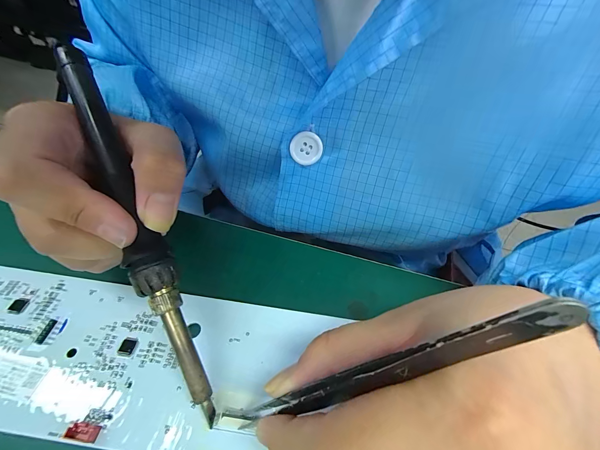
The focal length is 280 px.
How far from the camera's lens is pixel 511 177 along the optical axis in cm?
13.9

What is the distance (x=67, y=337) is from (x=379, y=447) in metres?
0.16

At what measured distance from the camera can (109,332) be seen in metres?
0.15

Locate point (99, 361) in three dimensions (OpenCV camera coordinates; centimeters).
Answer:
(-10.0, 6.8, 14.0)

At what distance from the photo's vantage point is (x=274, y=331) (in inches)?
6.05

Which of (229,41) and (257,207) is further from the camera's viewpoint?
(257,207)

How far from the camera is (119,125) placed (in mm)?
137

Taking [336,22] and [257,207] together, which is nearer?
[336,22]

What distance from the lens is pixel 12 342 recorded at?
142 mm

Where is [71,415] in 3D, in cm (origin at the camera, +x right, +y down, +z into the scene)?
(-10.3, 8.6, 12.6)

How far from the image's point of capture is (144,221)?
0.400 ft

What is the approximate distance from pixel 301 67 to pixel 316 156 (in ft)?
0.18

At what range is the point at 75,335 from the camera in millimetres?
148

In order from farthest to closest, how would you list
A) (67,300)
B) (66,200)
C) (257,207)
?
1. (257,207)
2. (67,300)
3. (66,200)

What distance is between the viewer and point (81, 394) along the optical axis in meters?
0.13

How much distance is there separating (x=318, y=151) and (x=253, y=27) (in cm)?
8.1

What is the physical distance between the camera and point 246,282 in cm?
17.2

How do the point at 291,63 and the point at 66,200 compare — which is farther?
the point at 291,63

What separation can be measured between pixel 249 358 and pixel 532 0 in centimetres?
20.4

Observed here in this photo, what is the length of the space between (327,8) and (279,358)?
0.606ft

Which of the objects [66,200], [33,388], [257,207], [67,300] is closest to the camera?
[66,200]

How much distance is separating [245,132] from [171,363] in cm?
13.7

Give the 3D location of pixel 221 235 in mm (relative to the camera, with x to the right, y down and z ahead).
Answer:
(-51, 7, 181)
